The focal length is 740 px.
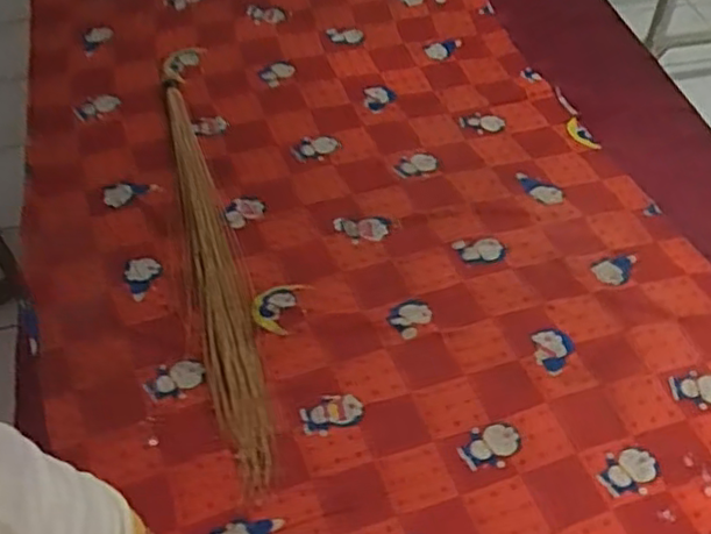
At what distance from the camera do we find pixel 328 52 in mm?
1622

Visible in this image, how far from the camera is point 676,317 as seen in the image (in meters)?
1.081

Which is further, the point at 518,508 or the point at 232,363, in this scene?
the point at 232,363

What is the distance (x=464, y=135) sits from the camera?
4.542 ft

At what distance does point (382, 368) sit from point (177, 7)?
118.9cm

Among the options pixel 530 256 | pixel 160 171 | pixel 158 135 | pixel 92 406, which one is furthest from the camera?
pixel 158 135

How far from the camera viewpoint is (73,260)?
1.241 meters

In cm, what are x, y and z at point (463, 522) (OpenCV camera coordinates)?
(12.8, 30.4, 88.1)

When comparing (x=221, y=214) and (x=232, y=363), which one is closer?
(x=232, y=363)

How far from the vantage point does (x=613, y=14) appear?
5.582 feet

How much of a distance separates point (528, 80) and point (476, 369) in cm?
73.1

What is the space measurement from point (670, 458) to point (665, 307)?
246 mm

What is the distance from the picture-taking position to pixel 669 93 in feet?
5.005

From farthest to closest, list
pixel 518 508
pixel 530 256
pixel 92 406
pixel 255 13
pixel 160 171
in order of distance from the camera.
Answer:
pixel 255 13 > pixel 160 171 > pixel 530 256 > pixel 92 406 > pixel 518 508

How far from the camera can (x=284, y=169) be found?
1.374m

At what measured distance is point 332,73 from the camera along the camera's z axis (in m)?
1.563

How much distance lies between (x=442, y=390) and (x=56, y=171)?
859 mm

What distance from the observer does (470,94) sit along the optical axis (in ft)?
4.819

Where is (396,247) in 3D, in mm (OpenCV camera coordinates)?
(65, -32, 1187)

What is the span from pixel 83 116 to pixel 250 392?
0.767 meters

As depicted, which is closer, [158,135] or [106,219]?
[106,219]

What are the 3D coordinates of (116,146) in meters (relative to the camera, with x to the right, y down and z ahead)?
(-0.464, -0.236, 1.449)

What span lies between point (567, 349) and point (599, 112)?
0.623 metres
